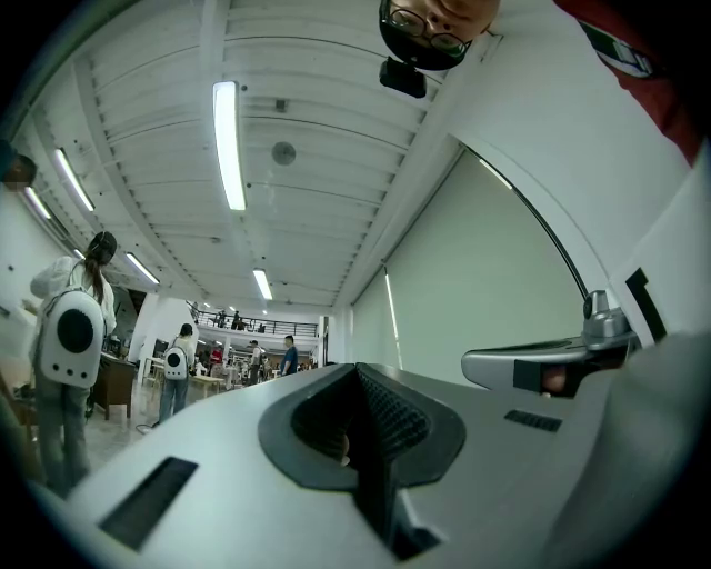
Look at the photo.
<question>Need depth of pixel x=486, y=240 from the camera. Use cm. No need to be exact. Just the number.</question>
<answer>109</answer>
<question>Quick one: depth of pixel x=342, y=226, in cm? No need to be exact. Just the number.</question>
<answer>252</answer>
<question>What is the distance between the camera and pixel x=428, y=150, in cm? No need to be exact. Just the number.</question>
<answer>132</answer>
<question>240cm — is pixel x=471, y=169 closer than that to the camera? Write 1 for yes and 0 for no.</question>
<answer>1</answer>
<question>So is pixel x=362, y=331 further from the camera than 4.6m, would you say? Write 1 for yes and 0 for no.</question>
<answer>0</answer>
